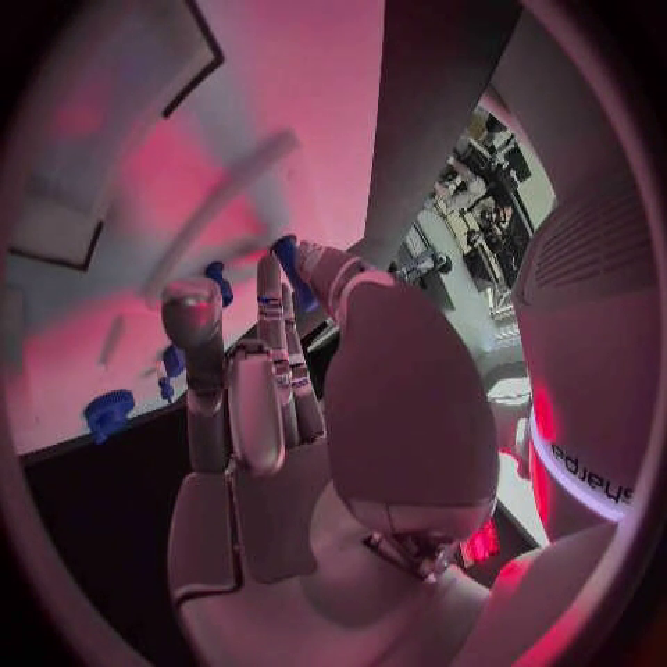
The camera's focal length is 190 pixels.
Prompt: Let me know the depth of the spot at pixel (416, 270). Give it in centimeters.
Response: It's about 136.0 centimeters away.

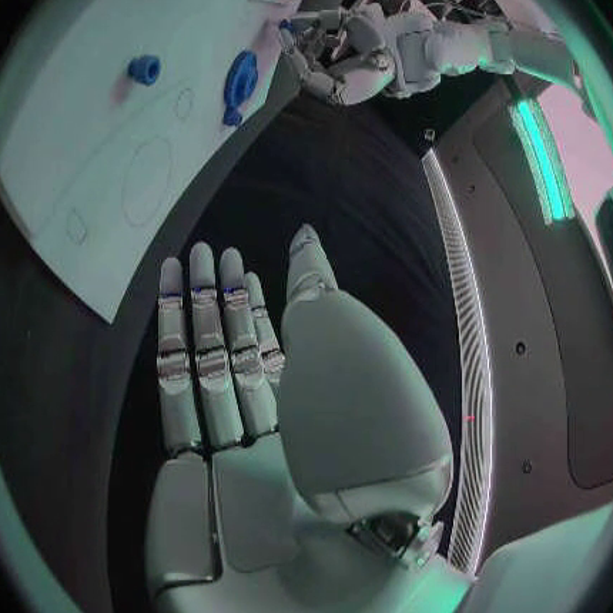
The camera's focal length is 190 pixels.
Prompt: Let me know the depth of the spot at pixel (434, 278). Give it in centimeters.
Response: It's about 130.9 centimeters away.

